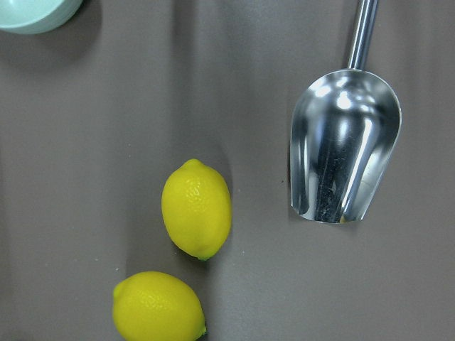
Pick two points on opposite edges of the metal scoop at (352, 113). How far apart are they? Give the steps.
Real size ≈ 9.4 cm
Edges: (303, 95), (399, 131)
Apparent size = √((399 − 303)² + (131 − 95)²) = 103 px
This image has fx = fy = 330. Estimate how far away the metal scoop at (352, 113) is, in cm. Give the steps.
Depth = focal length × real size ÷ apparent size = 330 × 9.4 ÷ 103 = 30.1 cm
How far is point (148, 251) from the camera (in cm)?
34.6
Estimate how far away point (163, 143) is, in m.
0.349
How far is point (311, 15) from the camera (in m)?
0.345
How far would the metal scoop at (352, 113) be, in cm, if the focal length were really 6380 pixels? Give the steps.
Depth = focal length × real size ÷ apparent size = 6380 × 9.4 ÷ 103 = 582.3 cm
